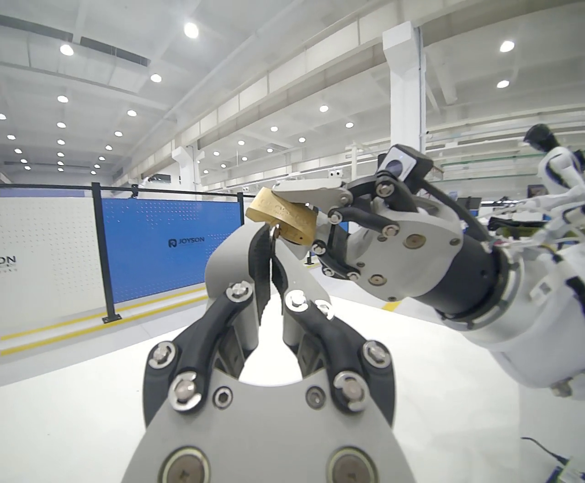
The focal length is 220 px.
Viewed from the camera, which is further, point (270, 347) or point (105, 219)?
point (105, 219)

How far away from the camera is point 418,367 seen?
382 mm

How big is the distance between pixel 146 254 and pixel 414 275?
2.28 m

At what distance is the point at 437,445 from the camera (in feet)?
0.79

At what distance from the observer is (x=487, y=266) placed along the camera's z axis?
0.14 metres

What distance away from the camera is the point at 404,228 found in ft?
0.42

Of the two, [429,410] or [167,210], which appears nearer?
[429,410]

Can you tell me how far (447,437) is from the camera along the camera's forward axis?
9.84 inches

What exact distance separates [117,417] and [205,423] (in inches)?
14.08

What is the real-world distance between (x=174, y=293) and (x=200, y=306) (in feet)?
1.16

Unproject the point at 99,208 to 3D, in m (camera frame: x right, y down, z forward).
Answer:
(-1.453, -0.292, 1.735)

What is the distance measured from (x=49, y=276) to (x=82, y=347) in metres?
0.62

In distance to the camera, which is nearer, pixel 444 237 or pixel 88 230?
pixel 444 237

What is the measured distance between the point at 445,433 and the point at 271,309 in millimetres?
431

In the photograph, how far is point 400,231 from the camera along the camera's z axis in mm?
131

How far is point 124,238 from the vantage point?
1876 mm

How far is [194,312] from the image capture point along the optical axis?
1.97 meters

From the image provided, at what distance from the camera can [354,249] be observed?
15.8 cm

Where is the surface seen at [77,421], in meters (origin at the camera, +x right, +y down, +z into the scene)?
(-0.270, 0.241, 0.264)

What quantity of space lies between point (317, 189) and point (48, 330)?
238.3 centimetres

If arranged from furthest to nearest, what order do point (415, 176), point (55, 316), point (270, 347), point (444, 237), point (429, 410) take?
1. point (55, 316)
2. point (270, 347)
3. point (429, 410)
4. point (415, 176)
5. point (444, 237)

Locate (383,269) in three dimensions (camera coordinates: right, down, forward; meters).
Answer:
(0.074, 0.018, 0.150)

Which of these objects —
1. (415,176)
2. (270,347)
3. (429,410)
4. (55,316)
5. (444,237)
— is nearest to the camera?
(444,237)
